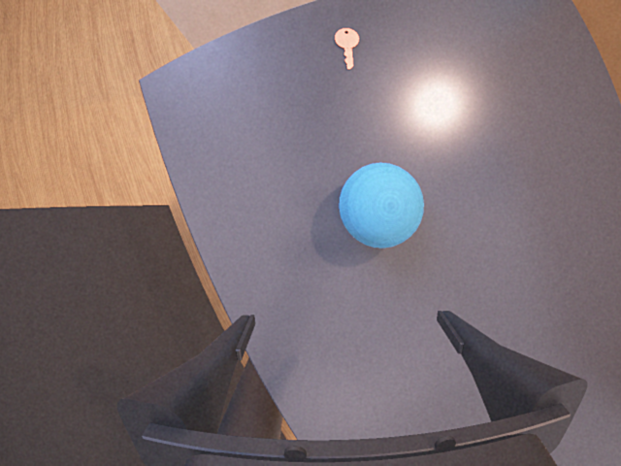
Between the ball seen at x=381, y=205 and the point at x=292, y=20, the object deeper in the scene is the point at x=292, y=20.
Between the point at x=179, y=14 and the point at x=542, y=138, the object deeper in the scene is the point at x=179, y=14.
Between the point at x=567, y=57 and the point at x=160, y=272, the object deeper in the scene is the point at x=160, y=272.
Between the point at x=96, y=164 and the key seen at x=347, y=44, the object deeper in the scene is the point at x=96, y=164.
